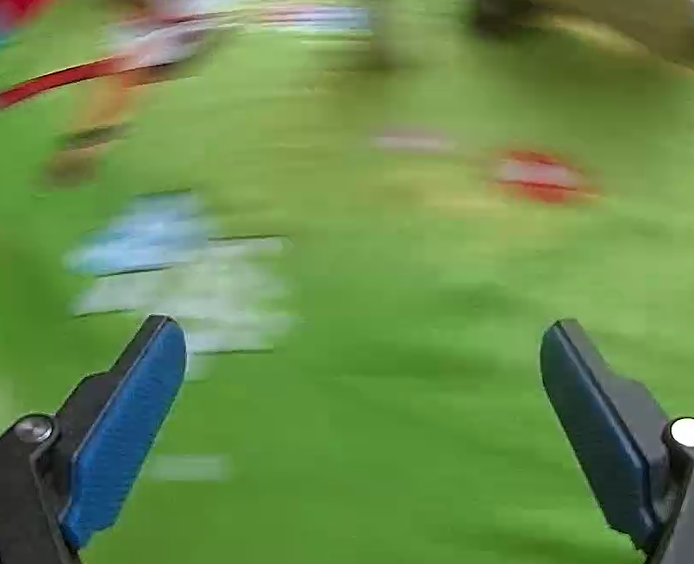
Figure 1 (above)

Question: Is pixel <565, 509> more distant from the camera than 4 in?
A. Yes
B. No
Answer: A

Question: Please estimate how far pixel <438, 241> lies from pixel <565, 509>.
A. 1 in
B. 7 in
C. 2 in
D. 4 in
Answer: D

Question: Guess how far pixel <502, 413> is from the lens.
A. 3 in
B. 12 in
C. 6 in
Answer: C

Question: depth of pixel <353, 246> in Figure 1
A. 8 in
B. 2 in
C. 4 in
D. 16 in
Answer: A

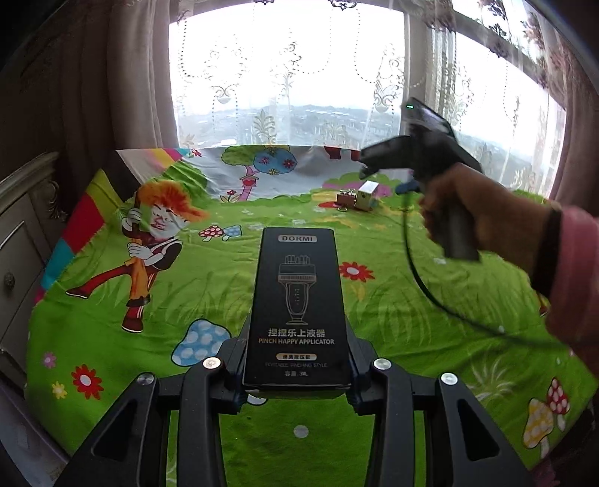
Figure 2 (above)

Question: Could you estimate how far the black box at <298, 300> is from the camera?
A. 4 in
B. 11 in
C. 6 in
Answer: A

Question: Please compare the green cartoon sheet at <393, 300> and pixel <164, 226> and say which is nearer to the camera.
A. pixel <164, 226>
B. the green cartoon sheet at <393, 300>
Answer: B

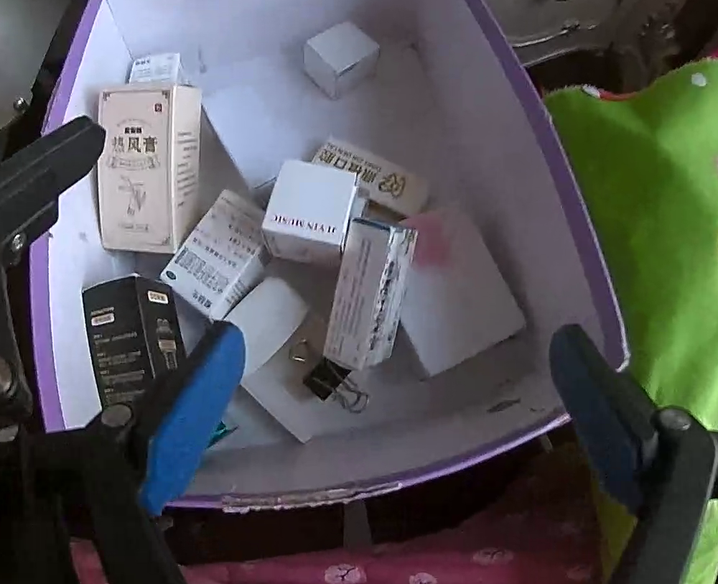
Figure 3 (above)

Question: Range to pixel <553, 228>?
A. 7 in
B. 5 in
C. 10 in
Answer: A

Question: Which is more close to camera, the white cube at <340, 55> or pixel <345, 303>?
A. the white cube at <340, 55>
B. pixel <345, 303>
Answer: B

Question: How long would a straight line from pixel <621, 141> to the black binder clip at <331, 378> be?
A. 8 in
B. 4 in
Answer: A

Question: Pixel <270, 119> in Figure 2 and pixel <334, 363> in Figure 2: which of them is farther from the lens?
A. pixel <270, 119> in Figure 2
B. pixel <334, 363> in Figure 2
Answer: A

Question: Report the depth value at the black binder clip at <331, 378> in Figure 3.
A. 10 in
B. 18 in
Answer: A

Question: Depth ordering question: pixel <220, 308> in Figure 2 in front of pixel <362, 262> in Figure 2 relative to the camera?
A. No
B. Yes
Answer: B

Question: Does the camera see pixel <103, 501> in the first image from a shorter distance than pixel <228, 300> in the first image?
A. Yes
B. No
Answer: A

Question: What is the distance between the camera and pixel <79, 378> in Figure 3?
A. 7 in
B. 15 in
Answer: A

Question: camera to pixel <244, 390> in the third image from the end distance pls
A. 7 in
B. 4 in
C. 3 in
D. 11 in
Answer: A

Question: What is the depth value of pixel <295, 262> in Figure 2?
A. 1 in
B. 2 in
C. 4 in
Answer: C

